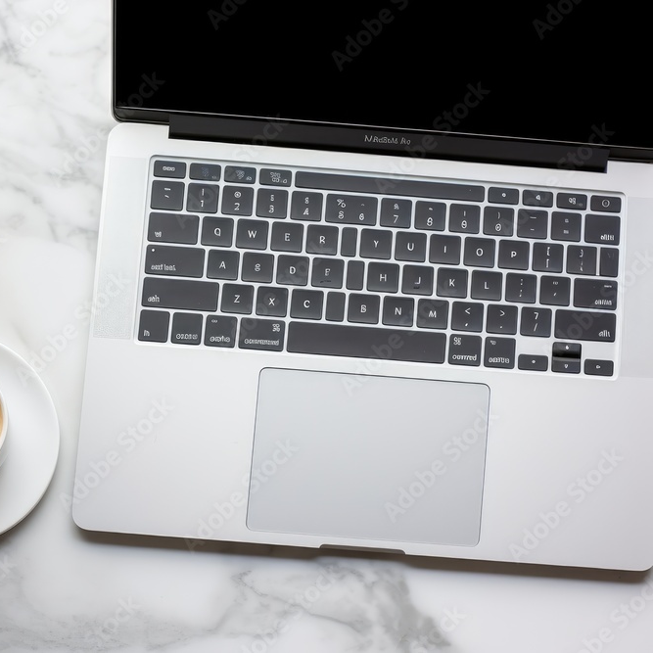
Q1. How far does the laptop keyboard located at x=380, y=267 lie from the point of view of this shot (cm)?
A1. 67.1 centimeters

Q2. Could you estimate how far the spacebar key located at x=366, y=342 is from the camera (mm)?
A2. 669 millimeters

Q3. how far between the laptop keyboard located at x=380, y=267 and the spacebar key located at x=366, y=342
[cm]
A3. 4.4 centimeters

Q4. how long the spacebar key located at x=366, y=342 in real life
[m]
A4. 0.091 meters

